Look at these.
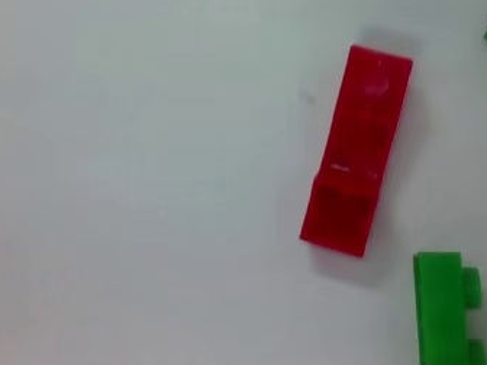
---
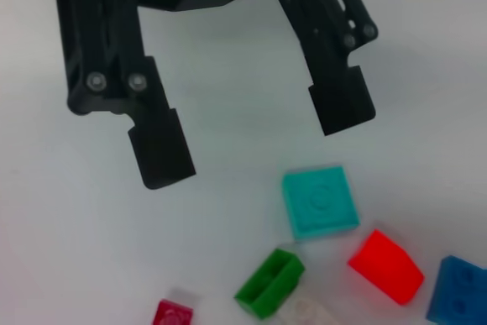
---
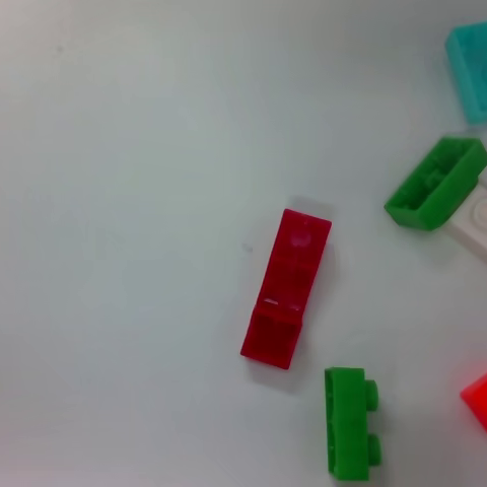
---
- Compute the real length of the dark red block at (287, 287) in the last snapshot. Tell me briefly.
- 49 mm or so.
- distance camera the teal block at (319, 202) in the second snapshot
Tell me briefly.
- 251 mm from the camera.
